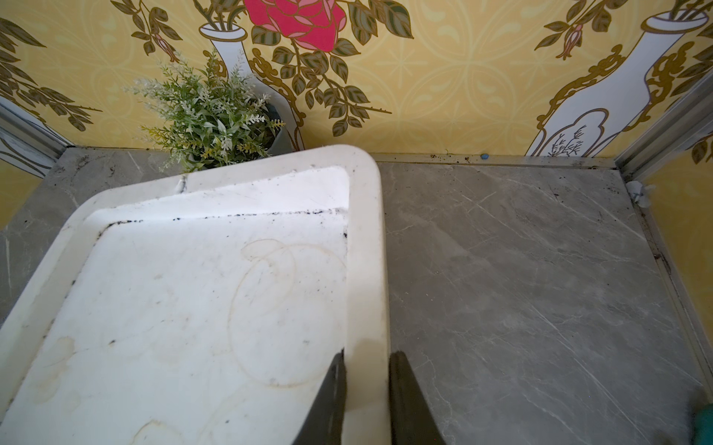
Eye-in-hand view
<question>So which is further, pixel (160,318) or pixel (197,417)?</question>
<answer>pixel (160,318)</answer>
<question>Identify the one closer to the camera: pixel (251,414) or pixel (328,27).</question>
<answer>pixel (251,414)</answer>
<question>Can you tell if pixel (325,401) is closer to the camera than pixel (362,106)? (yes/no)</question>
<answer>yes</answer>
<question>Camera distance of pixel (219,346)? Roughly is fine.</question>
<answer>13 cm</answer>
<question>How far does pixel (328,27) sit from pixel (197,417)? Roughly is fine.</question>
<answer>39 cm</answer>
